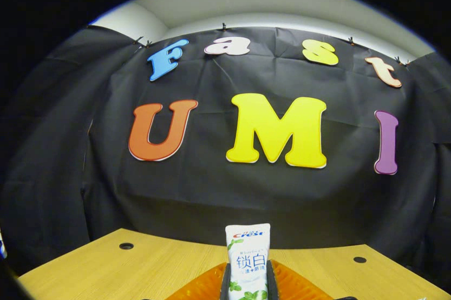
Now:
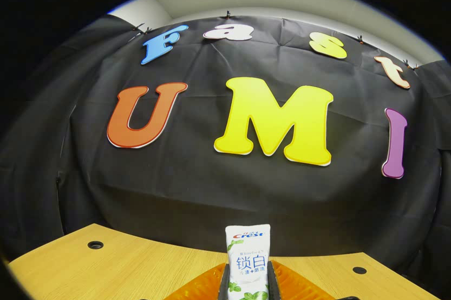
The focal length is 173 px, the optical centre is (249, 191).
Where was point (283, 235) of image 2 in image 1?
[288, 231]
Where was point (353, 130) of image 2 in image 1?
[347, 133]
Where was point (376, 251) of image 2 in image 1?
[377, 242]
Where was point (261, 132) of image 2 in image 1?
[265, 143]
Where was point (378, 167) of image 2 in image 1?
[371, 166]
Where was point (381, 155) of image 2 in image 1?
[373, 155]
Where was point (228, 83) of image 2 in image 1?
[233, 100]
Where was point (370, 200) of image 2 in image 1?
[366, 196]
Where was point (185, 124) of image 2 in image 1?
[199, 139]
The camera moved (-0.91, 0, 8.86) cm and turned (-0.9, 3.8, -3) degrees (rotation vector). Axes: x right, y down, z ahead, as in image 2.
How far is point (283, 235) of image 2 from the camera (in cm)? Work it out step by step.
In image 1: (288, 231)
Lens distortion: too large to triangulate
Depth by eye ≈ 48.3 cm
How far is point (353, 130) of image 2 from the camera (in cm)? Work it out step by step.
In image 1: (347, 133)
Lens distortion: too large to triangulate
Depth by eye ≈ 45.7 cm
